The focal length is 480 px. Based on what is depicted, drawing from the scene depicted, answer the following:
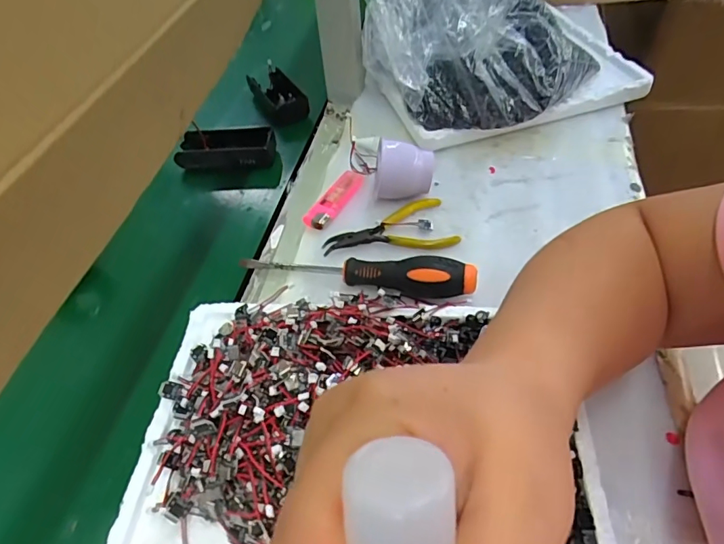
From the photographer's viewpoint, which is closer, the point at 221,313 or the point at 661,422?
the point at 661,422

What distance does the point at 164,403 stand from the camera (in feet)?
1.047

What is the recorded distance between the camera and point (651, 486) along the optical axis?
0.289m

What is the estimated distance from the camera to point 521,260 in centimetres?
41.1

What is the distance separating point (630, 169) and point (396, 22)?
10.83 inches

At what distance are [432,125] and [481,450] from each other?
0.425 m

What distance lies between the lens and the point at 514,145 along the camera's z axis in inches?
19.93

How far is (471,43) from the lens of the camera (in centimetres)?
46.1

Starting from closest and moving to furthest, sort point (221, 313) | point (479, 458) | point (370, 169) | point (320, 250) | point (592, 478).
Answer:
point (479, 458) → point (592, 478) → point (221, 313) → point (320, 250) → point (370, 169)

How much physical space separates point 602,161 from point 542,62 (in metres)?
0.119

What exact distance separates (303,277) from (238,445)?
0.549 feet

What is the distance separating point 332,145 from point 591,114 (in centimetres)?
29.0

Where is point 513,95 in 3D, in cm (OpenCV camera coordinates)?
(15.3, -17.8, 48.6)

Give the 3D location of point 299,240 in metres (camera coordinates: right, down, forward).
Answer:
(-0.057, -0.029, 0.440)

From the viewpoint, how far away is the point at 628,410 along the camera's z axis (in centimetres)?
31.4

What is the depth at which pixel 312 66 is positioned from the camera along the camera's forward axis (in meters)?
0.560

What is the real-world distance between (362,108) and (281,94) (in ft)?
0.401

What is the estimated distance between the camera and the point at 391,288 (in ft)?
1.268

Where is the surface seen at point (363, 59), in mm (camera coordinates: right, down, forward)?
(1, -239, 541)

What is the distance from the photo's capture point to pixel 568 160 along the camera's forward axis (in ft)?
1.605

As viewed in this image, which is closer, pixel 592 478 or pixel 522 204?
pixel 592 478

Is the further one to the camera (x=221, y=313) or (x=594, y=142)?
(x=594, y=142)

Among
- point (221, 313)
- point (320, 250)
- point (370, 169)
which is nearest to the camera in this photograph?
point (221, 313)
